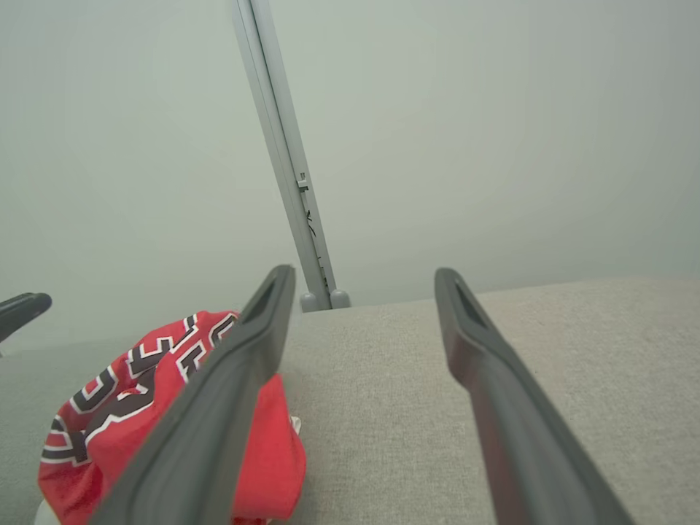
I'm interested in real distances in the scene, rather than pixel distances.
A straight line from the spot at pixel 589,311 to the spot at pixel 426,364 would be 7.3 inches long.
The distance between the lens and the spot at pixel 679,63 is 20.3 inches.
The camera is separated from the spot at pixel 535,210 by 25.7 inches.
In camera coordinates, the spot at pixel 372,264 has a depth of 29.7 inches.
